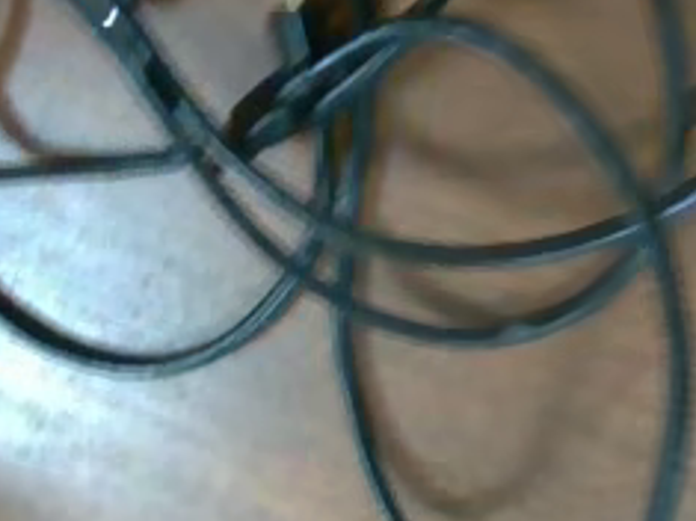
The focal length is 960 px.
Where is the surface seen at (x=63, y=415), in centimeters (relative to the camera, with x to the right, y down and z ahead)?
(-9.1, 5.1, 31.9)

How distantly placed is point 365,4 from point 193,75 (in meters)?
0.056

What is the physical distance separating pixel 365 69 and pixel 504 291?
0.210 feet

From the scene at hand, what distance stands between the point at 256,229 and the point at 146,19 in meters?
0.064

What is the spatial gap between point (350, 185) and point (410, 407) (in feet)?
0.203

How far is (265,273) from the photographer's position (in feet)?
0.891

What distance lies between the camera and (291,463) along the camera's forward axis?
282mm

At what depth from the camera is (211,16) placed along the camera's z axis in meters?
0.262

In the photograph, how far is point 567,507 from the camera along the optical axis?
0.802ft

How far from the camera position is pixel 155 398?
0.300 m

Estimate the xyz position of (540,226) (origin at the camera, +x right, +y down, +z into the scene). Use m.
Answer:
(0.047, -0.008, 0.232)

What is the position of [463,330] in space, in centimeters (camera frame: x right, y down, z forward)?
(3.0, 1.8, 24.7)

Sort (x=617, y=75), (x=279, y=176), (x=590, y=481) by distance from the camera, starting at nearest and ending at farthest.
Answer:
(x=617, y=75)
(x=590, y=481)
(x=279, y=176)

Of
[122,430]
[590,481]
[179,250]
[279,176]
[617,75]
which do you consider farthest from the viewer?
[122,430]

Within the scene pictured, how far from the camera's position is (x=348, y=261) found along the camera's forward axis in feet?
0.845

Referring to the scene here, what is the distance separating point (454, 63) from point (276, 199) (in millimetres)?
56

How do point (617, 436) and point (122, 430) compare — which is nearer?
point (617, 436)

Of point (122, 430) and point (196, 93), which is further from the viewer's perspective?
point (122, 430)

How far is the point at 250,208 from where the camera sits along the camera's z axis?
0.269m

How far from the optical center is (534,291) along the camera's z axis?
23.6 centimetres

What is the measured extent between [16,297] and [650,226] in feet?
0.668

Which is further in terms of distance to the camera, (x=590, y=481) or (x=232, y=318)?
(x=232, y=318)

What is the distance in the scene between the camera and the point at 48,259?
0.307 meters
